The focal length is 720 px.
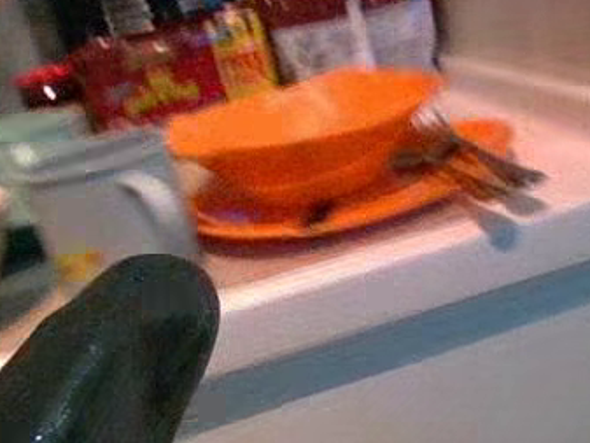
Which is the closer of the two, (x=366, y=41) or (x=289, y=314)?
(x=289, y=314)

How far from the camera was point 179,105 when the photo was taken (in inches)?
25.73

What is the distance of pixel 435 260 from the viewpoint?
0.346 metres

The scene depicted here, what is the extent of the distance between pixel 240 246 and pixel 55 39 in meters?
0.440

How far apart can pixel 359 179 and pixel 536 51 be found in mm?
188

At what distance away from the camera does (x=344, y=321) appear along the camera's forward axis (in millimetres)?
348

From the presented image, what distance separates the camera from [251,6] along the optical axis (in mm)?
659

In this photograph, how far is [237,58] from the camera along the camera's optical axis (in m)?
0.651

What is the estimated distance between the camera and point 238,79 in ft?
2.149

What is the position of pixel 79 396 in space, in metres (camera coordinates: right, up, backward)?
(-0.020, -0.016, -0.068)

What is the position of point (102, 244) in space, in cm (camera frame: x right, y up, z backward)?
(-9.1, -1.1, -35.0)

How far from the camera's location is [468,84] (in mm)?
630

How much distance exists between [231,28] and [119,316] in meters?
0.595

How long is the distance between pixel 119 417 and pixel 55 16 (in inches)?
29.37

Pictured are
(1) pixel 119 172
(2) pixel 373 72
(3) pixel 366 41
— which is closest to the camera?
(1) pixel 119 172

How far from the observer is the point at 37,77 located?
69.3 centimetres

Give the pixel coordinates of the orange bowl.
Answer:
(305, 135)

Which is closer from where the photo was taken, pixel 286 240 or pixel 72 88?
pixel 286 240
